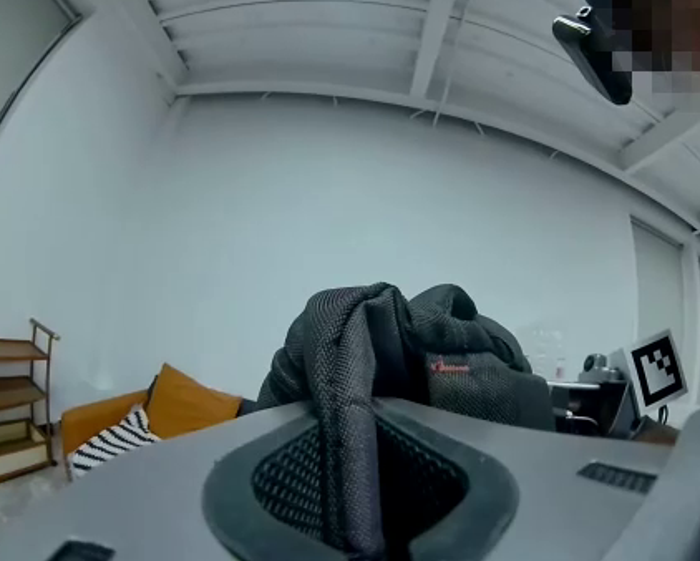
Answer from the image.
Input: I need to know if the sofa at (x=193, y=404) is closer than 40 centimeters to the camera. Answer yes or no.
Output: No.
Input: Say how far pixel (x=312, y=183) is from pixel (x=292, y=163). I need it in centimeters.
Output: Around 20.1 centimeters.
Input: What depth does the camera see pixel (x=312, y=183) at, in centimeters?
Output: Around 142.8 centimeters.
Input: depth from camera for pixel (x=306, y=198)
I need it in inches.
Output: Around 55.7 inches.
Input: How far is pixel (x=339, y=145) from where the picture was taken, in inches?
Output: Around 57.7 inches.
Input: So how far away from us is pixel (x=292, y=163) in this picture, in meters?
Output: Around 1.450 meters.
